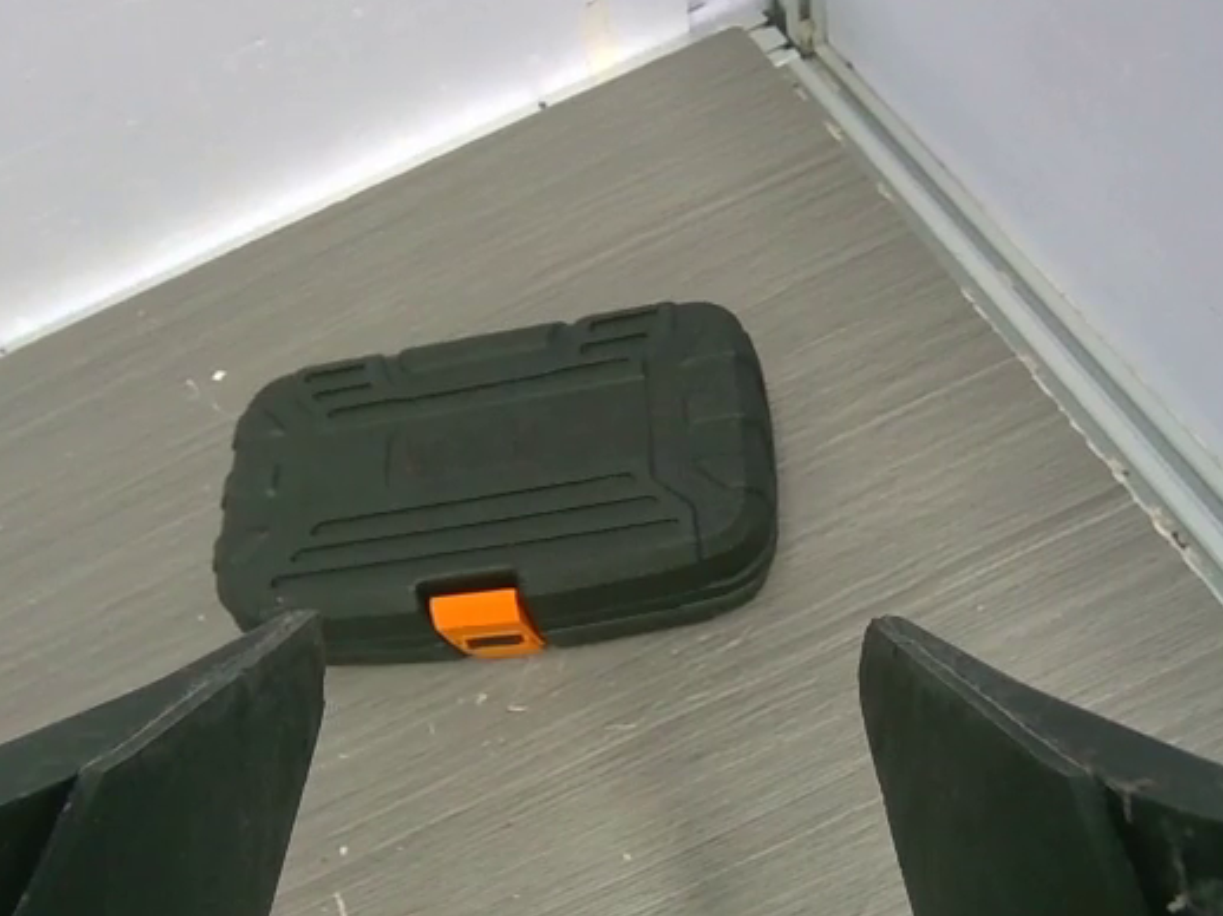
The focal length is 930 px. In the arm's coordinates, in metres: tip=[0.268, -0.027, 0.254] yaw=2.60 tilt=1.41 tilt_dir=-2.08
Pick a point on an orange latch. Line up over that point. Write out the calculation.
Orange latch: pixel (485, 624)
Where the gripper would land: (744, 885)
Offset right in the image ≈ -0.091 m
Offset up in the image ≈ 0.095 m
Image right, in the arm's axes = (cos(yaw), sin(yaw)) = (cos(2.60), sin(2.60)) = (-0.857, 0.516)
Image up, in the arm's axes = (-sin(yaw), cos(yaw)) = (-0.516, -0.857)
Move = offset right · image right + offset up · image up = -0.091 · (-0.857, 0.516) + 0.095 · (-0.516, -0.857) = (0.029, -0.128) m
New position = tip + move = (0.268, -0.027) + (0.029, -0.128) = (0.297, -0.155) m
Distance to move = √(0.029² + (-0.128)²) = 0.131 m
Lined up to begin with (within 0.02 m)? 0.131 ≥ 0.02, so no
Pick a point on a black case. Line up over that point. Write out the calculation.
Black case: pixel (584, 463)
Where the gripper would land: (744, 885)
Offset right in the image ≈ -0.046 m
Offset up in the image ≈ 0.154 m
Image right, in the arm's axes = (cos(yaw), sin(yaw)) = (cos(2.60), sin(2.60)) = (-0.857, 0.516)
Image up, in the arm's axes = (-sin(yaw), cos(yaw)) = (-0.516, -0.857)
Move = offset right · image right + offset up · image up = -0.046 · (-0.857, 0.516) + 0.154 · (-0.516, -0.857) = (-0.040, -0.156) m
New position = tip + move = (0.268, -0.027) + (-0.040, -0.156) = (0.228, -0.183) m
Distance to move = √((-0.040)² + (-0.156)²) = 0.161 m
Lined up to begin with (within 0.02 m)? 0.161 ≥ 0.02, so no
